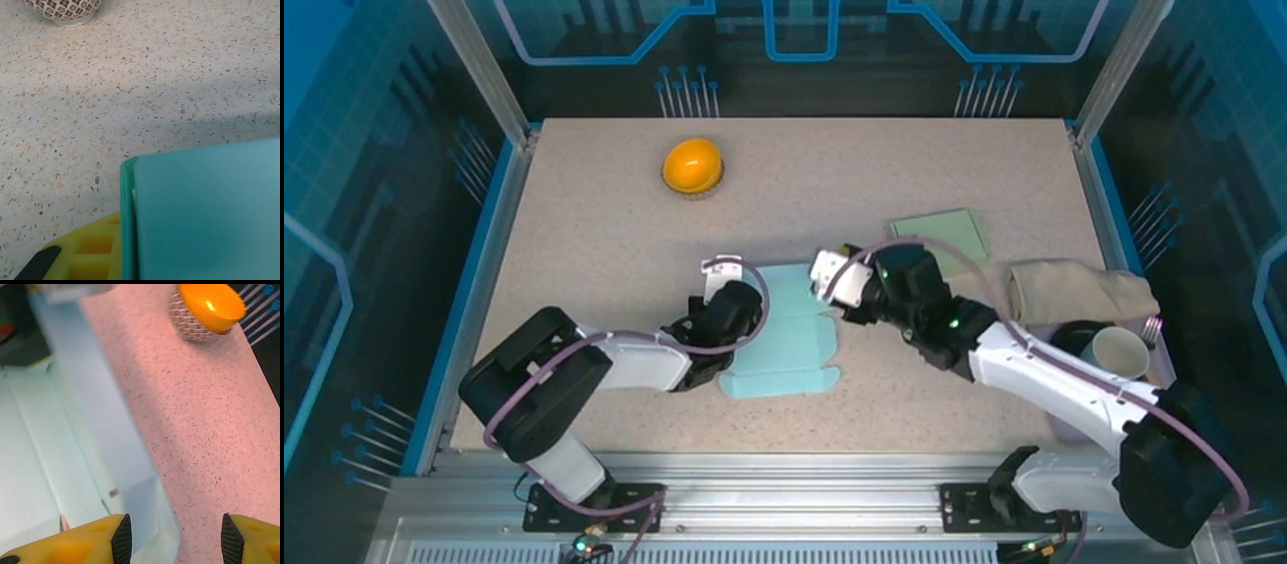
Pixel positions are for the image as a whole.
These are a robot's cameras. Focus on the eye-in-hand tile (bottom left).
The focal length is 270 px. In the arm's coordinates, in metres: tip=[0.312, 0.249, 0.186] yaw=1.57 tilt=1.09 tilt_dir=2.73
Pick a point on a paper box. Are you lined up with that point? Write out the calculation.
Paper box: pixel (14, 466)
Spot straight below the gripper: (45, 552)
Gap right in the image ≈ -0.039 m
Gap up in the image ≈ 0.066 m
Image right, in the arm's axes = (cos(yaw), sin(yaw)) = (cos(1.57), sin(1.57)) = (0.001, 1.000)
Image up, in the arm's axes = (-sin(yaw), cos(yaw)) = (-1.000, 0.001)
Move = gap right * image right + gap up * image up = -0.039 * (0.001, 1.000) + 0.066 * (-1.000, 0.001) = (-0.066, -0.039) m
New position = tip + move = (0.312, 0.249) + (-0.066, -0.039) = (0.246, 0.210) m
Length of the move = sqrt((-0.066)^2 + (-0.039)^2) = 0.077 m
Lined up (within 0.02 m)? 0.077 >= 0.02, so no
